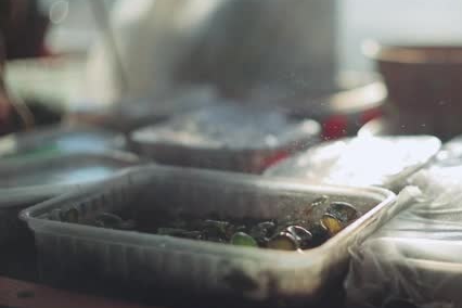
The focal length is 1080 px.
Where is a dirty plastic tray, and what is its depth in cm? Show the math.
Pixel: (203, 256)
Endpoints: (30, 227), (369, 233)
Span in pixels = √((369 - 30)² + (233 - 227)²) = 339 px
Physical span ≈ 16.0 cm
Depth = focal length × physical span / span in pixels = 1080 × 16.0 / 339 = 51.0 cm
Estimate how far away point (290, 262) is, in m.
0.485
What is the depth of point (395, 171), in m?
0.584
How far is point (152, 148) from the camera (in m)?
0.691
